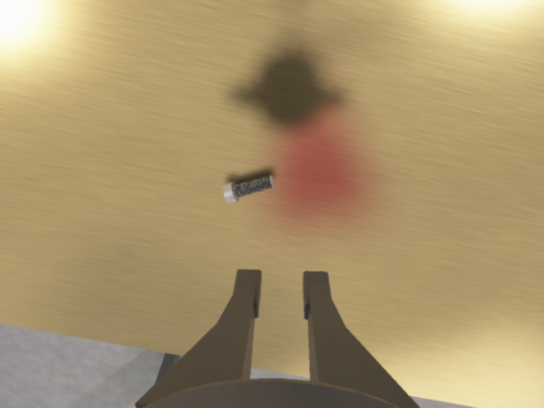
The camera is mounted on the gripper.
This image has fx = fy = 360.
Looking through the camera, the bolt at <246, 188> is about 21.2 centimeters away.
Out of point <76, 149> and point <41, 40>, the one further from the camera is point <76, 149>.
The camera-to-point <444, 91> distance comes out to 18.7 centimeters.
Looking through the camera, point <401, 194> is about 22.0 centimeters away.
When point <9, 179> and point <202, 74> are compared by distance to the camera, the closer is point <202, 74>.
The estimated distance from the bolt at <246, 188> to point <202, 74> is 6.6 centimeters.
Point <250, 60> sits 18.3 centimeters from the camera.
